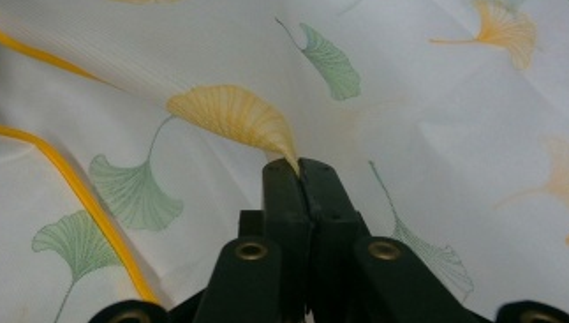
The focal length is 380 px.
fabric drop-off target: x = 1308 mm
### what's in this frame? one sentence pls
Black gripper jaws are in front of white fabric printed with green and yellow ginkgo leaves, with yellow edging on the left.

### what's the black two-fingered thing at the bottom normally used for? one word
Gripping

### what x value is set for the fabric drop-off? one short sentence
The fabric drop-off x is set to 1308 mm.

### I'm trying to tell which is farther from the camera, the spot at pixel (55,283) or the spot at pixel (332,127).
spot at pixel (332,127)

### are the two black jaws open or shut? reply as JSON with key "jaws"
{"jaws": "shut"}

